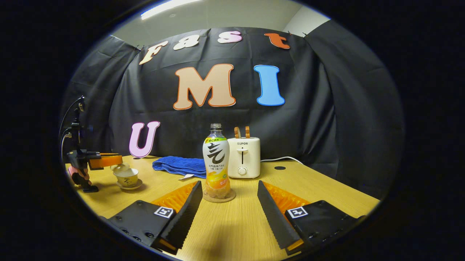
Jaw opening for the bottle?
(1) 0.195 m
(2) 0.029 m
(3) 0.103 m
(4) 0.054 m
4
quick check: the round coaster @ (231,195) or the white toaster closer to cam?
(1) the round coaster
(2) the white toaster
1
